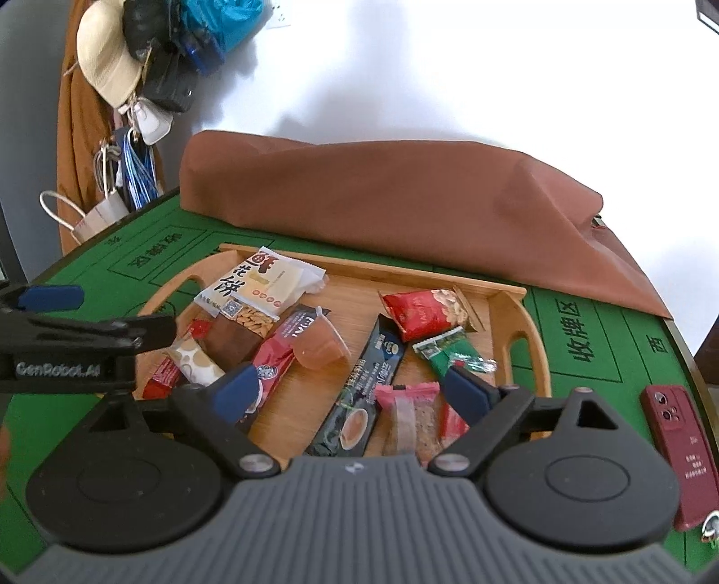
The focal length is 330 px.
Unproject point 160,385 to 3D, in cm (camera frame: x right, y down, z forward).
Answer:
(-15.7, 8.0, 22.9)

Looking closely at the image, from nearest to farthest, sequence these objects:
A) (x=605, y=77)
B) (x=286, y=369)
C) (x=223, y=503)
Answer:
1. (x=223, y=503)
2. (x=286, y=369)
3. (x=605, y=77)

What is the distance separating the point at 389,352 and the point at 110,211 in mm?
893

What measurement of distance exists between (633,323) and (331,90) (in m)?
0.877

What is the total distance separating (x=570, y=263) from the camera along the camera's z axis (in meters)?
0.376

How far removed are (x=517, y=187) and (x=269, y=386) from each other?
1.430 ft

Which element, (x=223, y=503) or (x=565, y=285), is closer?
(x=223, y=503)

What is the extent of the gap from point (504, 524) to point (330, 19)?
3.296 ft

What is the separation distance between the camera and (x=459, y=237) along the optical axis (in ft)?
1.387

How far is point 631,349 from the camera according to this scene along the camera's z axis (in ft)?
0.951

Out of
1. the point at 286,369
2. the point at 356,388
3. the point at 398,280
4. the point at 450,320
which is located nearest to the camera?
the point at 356,388

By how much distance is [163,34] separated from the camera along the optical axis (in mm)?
527

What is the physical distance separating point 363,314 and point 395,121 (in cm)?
68.1

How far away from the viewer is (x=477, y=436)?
66 millimetres

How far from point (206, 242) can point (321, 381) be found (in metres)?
0.326

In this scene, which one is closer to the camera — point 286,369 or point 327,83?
point 286,369

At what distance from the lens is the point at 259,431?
0.720 ft

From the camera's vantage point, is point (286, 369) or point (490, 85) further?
point (490, 85)

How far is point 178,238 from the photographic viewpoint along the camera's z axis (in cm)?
49.1

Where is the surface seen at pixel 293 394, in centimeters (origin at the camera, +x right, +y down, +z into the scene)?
(-4.8, 8.4, 24.9)

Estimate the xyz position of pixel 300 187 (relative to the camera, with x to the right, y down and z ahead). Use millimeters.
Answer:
(-80, -145, 478)

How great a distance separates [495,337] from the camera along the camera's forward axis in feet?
0.981

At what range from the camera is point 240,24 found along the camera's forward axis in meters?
0.656
